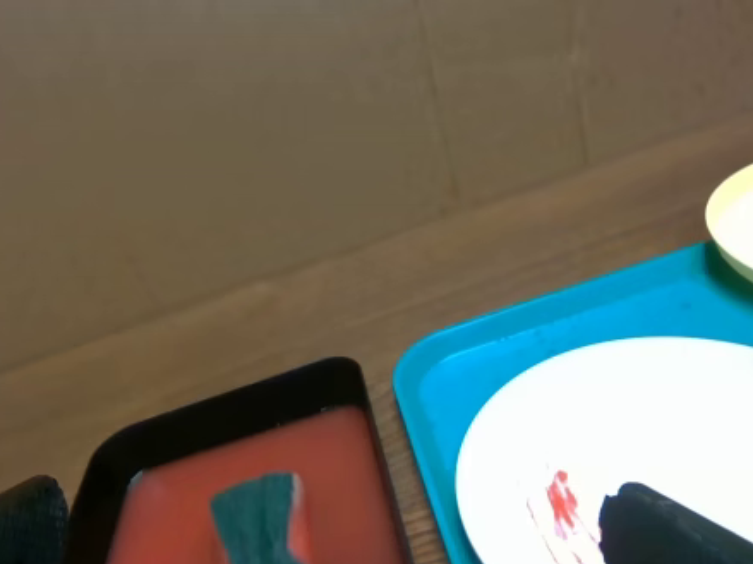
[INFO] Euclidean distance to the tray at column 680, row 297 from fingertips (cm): 36.0
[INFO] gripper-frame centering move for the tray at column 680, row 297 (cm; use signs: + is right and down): 22.9, 8.3
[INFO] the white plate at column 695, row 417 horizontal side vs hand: right
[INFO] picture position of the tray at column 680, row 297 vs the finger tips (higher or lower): higher
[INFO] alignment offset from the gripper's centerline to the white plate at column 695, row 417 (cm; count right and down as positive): 18.3, 10.0
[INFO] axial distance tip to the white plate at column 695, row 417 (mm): 158
